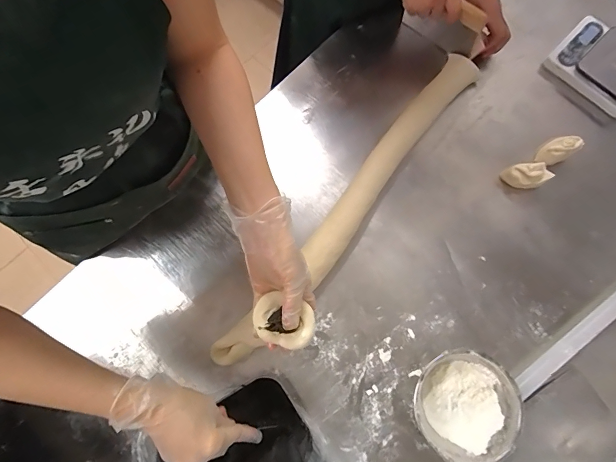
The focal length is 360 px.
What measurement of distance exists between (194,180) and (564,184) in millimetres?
661

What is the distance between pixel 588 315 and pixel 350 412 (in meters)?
0.401

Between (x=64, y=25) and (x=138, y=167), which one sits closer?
(x=64, y=25)

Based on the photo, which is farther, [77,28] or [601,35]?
[601,35]

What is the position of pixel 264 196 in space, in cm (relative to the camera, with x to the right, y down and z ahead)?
(-5.1, -4.0, 41.5)

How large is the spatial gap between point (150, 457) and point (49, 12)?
0.494 metres

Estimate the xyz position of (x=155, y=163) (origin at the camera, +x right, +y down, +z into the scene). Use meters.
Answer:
(-0.204, -0.090, 0.483)

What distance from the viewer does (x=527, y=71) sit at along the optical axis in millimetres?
695

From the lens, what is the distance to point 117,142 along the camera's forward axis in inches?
13.82

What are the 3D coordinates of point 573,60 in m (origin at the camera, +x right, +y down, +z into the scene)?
(0.484, -0.311, 0.660)

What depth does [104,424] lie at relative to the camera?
541mm

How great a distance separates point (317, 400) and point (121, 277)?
52.0cm

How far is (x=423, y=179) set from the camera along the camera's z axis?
646mm

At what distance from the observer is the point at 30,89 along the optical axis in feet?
0.788

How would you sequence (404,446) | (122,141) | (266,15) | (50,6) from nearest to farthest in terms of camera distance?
(50,6) < (122,141) < (404,446) < (266,15)

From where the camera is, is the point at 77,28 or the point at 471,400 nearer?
the point at 77,28

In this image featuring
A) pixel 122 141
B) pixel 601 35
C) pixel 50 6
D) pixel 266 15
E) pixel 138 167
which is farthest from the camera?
pixel 266 15

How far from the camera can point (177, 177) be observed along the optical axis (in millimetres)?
544

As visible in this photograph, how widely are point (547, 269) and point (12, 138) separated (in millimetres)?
708

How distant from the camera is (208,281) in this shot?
586mm

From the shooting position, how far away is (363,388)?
549 mm

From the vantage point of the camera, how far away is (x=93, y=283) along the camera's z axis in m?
0.759

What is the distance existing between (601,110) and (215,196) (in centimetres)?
72.3
